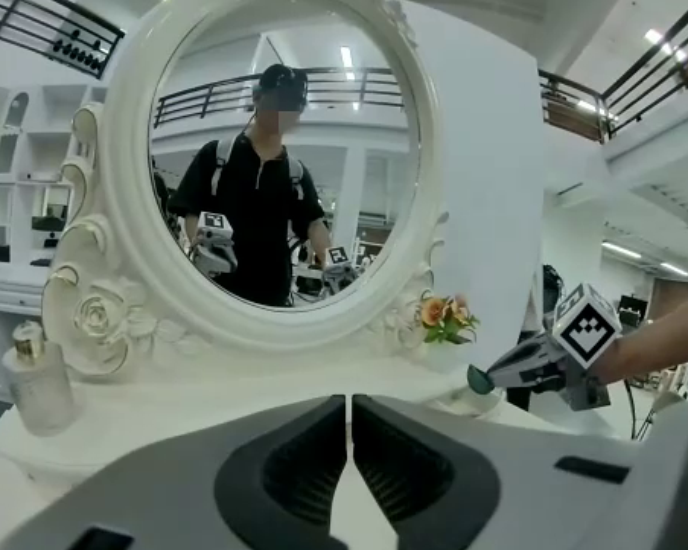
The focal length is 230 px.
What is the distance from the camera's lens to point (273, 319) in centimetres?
30.7

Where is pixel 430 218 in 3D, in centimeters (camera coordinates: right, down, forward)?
(17.2, -11.4, 43.9)

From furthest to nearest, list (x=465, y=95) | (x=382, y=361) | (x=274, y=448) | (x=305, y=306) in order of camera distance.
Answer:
(x=465, y=95) > (x=382, y=361) > (x=305, y=306) > (x=274, y=448)

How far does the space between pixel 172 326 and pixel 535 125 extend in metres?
1.170

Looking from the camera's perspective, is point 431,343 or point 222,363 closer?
point 222,363

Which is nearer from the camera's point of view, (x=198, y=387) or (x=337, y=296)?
(x=198, y=387)

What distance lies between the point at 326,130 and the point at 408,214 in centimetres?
248.6

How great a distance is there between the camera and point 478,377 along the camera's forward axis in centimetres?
30.1

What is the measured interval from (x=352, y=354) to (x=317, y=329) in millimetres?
104

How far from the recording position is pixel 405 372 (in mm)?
402

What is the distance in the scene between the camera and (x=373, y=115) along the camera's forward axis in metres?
2.501

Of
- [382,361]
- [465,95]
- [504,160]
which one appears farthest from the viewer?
[504,160]

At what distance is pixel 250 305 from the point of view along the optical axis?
1.006 ft

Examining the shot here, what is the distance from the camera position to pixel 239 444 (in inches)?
2.39

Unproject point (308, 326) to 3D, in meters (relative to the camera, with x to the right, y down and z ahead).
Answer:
(-0.053, 0.076, 0.330)

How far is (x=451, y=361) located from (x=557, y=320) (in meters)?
0.218

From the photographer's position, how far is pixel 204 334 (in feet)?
0.852

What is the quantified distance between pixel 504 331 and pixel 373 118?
110.66 inches

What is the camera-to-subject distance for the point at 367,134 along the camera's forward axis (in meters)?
2.511

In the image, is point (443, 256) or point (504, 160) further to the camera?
point (504, 160)

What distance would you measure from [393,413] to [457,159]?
57.1cm

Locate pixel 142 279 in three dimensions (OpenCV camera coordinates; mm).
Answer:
(-227, 3, 211)

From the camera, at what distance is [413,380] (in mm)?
375
